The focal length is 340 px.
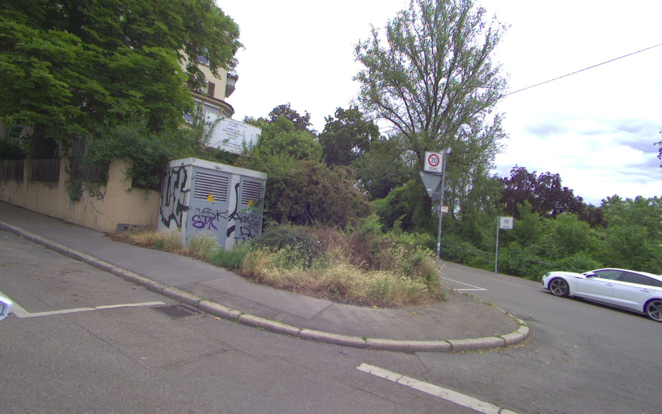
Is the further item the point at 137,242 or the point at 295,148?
the point at 295,148

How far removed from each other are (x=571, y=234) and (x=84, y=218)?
21085 millimetres

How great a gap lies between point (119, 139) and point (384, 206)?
23.2 metres

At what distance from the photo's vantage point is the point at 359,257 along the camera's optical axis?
27.5 feet

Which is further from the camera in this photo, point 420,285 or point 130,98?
point 130,98

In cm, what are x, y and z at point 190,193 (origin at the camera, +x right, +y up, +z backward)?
(-392, 62, -940)

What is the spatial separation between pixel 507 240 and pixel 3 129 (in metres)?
29.3

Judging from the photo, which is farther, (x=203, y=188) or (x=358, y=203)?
(x=358, y=203)

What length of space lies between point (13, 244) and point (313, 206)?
24.3 ft

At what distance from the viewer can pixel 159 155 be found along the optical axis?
10302 millimetres

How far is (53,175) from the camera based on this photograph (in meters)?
12.3

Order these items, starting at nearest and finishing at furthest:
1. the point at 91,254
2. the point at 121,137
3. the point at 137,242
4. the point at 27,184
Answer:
the point at 91,254
the point at 137,242
the point at 121,137
the point at 27,184

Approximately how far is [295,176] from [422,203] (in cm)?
1736

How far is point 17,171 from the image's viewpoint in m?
14.1

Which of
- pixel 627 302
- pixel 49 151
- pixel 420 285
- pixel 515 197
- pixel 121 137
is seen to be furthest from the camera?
pixel 515 197

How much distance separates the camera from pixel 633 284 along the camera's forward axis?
35.8 ft

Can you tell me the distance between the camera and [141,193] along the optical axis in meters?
10.5

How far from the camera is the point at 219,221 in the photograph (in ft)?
33.0

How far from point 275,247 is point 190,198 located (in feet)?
10.8

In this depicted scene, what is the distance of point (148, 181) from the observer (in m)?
10.5

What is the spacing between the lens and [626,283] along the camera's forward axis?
36.3 feet

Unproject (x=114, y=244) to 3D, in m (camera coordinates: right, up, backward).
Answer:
(-5.70, -0.72, -8.89)

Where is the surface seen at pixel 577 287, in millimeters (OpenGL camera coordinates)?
(8767, -2453, -12208)
